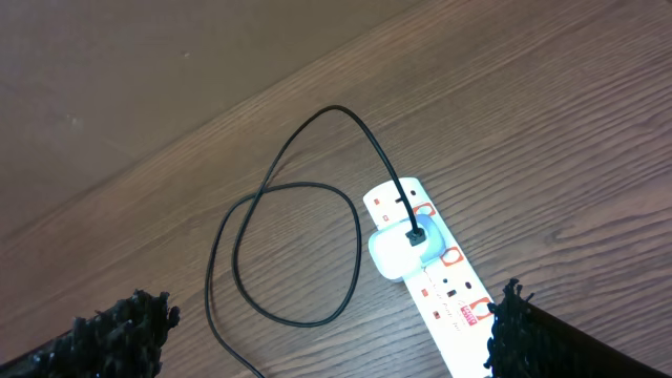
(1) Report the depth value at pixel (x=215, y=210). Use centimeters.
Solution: It's 48.7 centimeters away.
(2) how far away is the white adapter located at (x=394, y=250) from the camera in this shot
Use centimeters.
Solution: Looks like 32.7 centimeters.
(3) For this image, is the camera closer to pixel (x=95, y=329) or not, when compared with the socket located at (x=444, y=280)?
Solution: yes
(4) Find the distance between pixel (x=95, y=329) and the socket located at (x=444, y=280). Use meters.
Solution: About 0.313 meters, straight-line.
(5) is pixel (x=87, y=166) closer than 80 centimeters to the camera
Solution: yes
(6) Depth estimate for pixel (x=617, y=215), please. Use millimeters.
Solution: Maybe 327 millimeters.
